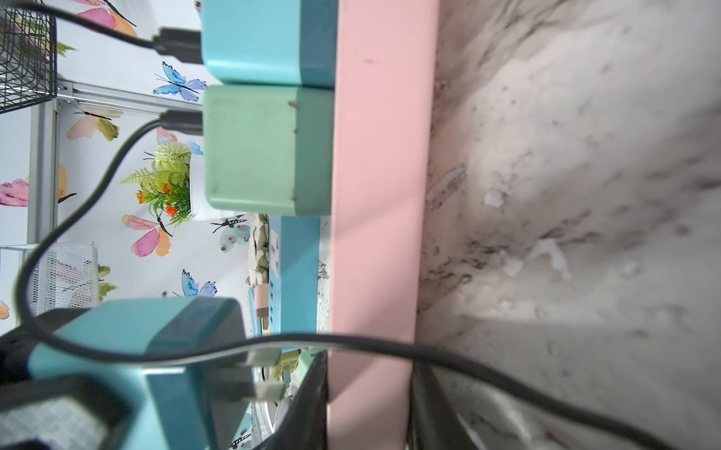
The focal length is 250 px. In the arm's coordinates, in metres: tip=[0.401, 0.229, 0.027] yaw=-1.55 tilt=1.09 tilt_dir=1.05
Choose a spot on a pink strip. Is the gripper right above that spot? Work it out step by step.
Pink strip: at (386, 30)
Going straight down, the gripper lands at: (411, 351)
Offset right in the picture ≈ 0.030 m (as if seen from straight overhead; perspective puts the point's pixel left of the landing spot)
Offset up in the picture ≈ 0.095 m
Picture right, in the arm's axes = (cos(yaw), sin(yaw)) = (cos(-1.55), sin(-1.55)) = (0.021, -1.000)
Picture up, in the arm's axes = (-sin(yaw), cos(yaw)) = (1.000, 0.021)
Move = offset right · picture right + offset up · picture up = 0.030 · (0.021, -1.000) + 0.095 · (1.000, 0.021) = (0.096, -0.028) m
Target = tip + move = (0.401, 0.229) + (0.096, -0.028) = (0.497, 0.201) m
Distance to move = √(0.096² + (-0.028)²) = 0.100 m
Lined up (within 0.02 m)? 0.100 ≥ 0.02, so no
